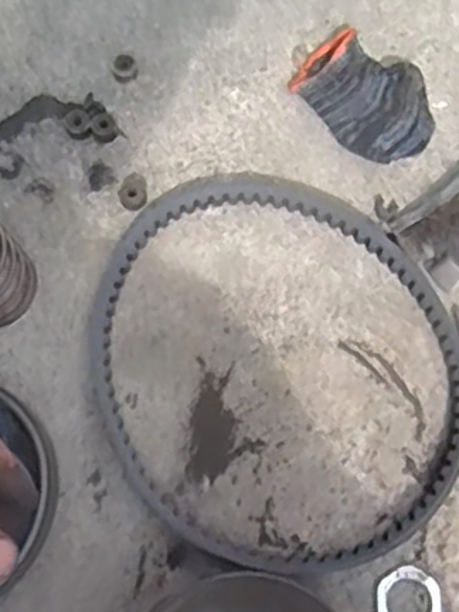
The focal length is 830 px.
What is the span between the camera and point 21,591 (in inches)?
20.09

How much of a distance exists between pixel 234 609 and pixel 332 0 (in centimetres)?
42.4

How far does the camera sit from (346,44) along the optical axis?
561 mm

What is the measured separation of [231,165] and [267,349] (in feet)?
0.44

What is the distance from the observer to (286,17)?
0.60 meters

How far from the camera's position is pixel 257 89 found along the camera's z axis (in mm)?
589

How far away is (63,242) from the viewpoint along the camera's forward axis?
56.3 cm

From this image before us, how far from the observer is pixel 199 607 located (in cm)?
46.7

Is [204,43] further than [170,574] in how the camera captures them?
Yes

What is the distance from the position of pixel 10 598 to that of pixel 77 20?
38.9cm

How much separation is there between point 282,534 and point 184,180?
9.48 inches

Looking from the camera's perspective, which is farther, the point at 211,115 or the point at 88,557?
the point at 211,115

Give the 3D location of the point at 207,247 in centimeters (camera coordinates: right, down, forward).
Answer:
(-1.5, -4.0, 56.3)

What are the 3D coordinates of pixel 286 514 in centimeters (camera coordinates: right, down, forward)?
(3.6, 12.7, 52.2)

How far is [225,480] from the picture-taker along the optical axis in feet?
1.73

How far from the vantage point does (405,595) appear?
507 millimetres

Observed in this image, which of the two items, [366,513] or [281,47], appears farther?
[281,47]

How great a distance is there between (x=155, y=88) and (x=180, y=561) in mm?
317

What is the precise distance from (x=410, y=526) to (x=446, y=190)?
0.22m

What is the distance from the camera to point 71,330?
1.799 feet

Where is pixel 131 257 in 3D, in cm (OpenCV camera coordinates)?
(-6.5, -3.3, 55.1)
